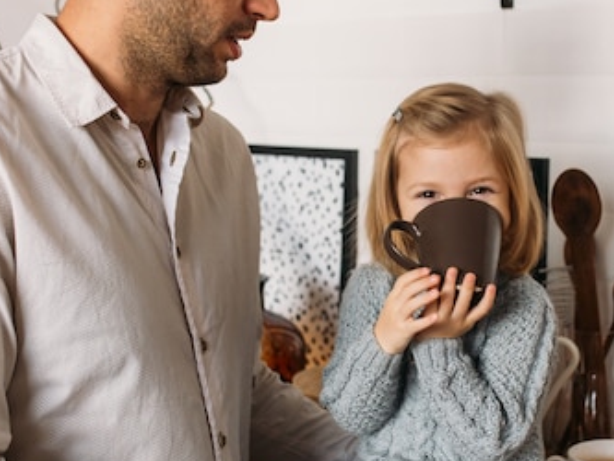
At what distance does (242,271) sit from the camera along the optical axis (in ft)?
4.70

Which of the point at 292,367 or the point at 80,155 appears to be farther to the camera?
the point at 292,367

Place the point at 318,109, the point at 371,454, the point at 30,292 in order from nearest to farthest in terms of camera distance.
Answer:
the point at 30,292, the point at 371,454, the point at 318,109

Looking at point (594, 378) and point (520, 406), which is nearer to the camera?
point (520, 406)

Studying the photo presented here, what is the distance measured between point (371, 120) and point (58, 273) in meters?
0.86

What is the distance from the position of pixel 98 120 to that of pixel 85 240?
0.14 m

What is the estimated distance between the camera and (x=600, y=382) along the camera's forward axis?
1.57 metres

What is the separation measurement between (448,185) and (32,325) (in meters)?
0.49

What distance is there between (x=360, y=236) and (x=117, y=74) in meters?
0.75

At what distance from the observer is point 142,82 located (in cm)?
126

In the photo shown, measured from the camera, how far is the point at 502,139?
133 centimetres

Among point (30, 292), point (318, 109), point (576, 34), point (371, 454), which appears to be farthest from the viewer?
point (318, 109)

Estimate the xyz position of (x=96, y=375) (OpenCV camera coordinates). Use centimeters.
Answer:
(-21, 15, 117)

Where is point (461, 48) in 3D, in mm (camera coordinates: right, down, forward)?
(245, -288, 1769)

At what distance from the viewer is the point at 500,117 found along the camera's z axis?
4.41 feet

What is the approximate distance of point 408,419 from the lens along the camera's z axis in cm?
131

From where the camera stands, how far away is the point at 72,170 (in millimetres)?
1197

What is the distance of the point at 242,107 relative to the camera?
2111 millimetres

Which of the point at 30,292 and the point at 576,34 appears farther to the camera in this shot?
the point at 576,34

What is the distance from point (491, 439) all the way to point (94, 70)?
59 cm

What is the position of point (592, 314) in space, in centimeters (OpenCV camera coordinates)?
(41, 12, 160)

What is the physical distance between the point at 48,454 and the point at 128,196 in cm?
28

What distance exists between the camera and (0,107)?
1.16m
